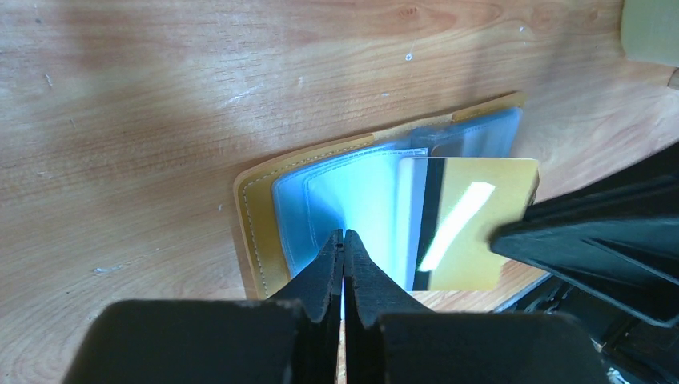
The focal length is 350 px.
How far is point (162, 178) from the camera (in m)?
0.10
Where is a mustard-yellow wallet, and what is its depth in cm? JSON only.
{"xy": [355, 183], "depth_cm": 14.2}
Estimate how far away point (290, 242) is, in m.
0.14
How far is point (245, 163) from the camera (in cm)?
11.5
